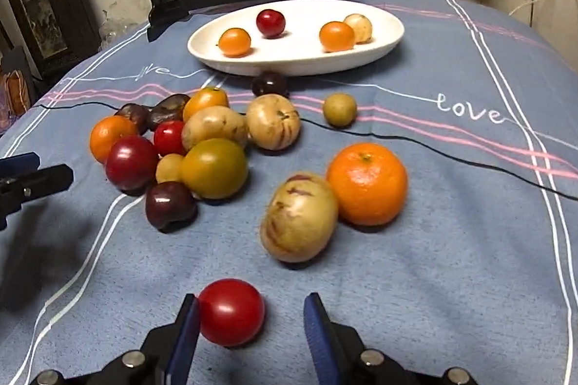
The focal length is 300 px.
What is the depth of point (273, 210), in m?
0.139
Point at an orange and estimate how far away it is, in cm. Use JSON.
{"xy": [367, 177], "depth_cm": 14.1}
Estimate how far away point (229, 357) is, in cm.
13.4
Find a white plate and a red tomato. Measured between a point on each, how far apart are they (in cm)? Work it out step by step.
White plate: at (296, 61), depth ≈ 22.2 cm
Red tomato: at (231, 304), depth ≈ 12.3 cm
Difference across the image ≈ 17.8 cm
Depth difference = 22.2 − 12.3 = 9.9 cm
Total distance = √(difference across the image² + depth difference²) = √(17.8² + 9.9²) = 20.4 cm
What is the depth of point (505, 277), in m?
0.120
